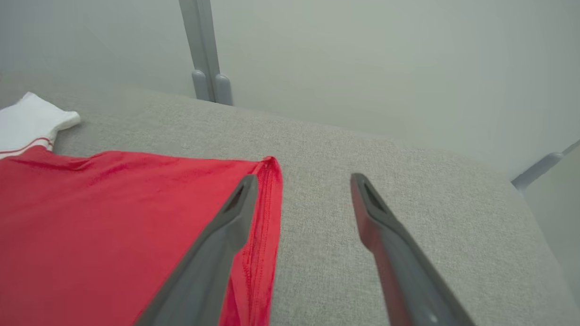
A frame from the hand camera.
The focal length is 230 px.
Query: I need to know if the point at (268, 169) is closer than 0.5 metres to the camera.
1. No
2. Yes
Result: 2.
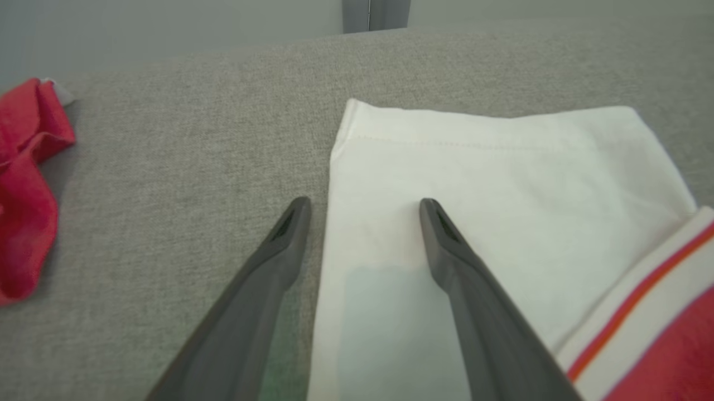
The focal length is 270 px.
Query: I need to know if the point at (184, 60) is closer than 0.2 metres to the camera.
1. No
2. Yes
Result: 2.
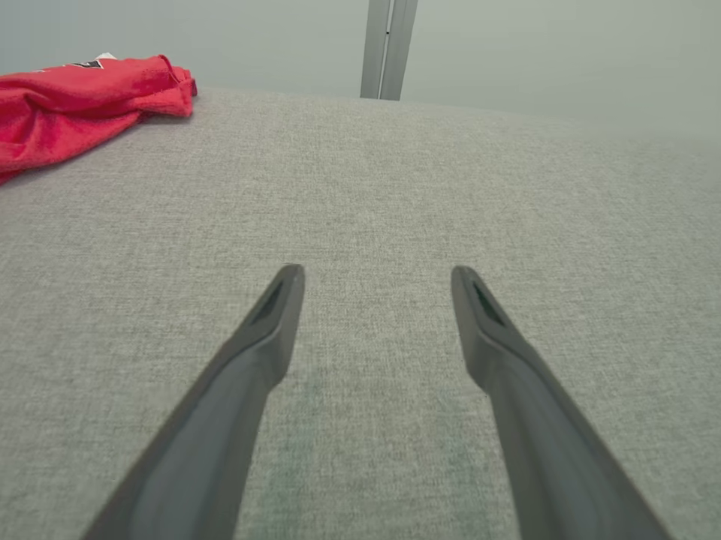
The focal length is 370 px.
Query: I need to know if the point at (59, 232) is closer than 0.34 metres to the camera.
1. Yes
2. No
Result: 1.
